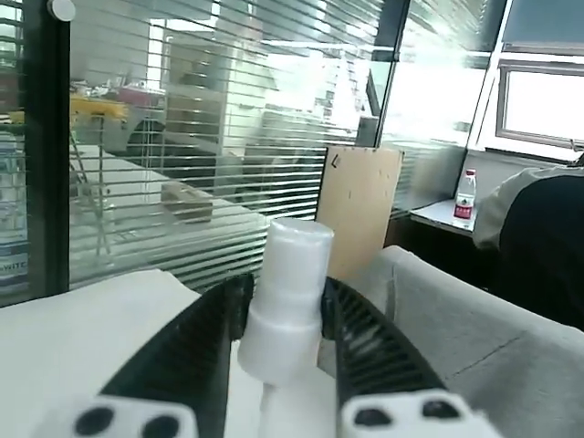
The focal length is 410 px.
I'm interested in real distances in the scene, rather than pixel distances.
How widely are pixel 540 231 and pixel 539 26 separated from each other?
1446mm

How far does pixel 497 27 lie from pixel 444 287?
1.752 m

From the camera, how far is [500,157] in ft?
6.455

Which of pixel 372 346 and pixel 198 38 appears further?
pixel 198 38

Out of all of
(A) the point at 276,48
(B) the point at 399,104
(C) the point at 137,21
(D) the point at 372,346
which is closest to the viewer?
(D) the point at 372,346

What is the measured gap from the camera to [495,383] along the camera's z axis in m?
0.443

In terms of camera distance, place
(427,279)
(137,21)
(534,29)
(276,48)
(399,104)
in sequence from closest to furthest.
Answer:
(427,279), (137,21), (276,48), (399,104), (534,29)

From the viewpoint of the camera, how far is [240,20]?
79.0cm

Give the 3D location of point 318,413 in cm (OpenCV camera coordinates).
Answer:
(2.3, 23.1, 49.0)

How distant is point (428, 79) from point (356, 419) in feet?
4.995

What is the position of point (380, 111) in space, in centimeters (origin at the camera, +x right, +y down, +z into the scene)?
(24.9, -33.1, 126.8)

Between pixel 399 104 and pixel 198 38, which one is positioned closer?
pixel 198 38

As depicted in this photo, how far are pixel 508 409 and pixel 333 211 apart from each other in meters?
0.765

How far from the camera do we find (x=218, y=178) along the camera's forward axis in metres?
0.868

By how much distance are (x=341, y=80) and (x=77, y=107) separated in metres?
0.672

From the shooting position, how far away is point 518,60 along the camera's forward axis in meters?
1.885

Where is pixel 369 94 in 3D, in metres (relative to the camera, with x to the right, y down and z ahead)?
(0.203, -0.362, 1.195)

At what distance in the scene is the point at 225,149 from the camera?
0.859 meters

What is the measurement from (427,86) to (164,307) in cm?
119.3

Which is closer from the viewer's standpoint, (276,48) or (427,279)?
(427,279)

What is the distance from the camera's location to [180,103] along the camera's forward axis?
74.8 centimetres

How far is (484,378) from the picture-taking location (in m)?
0.450

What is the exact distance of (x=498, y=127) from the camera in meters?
1.994
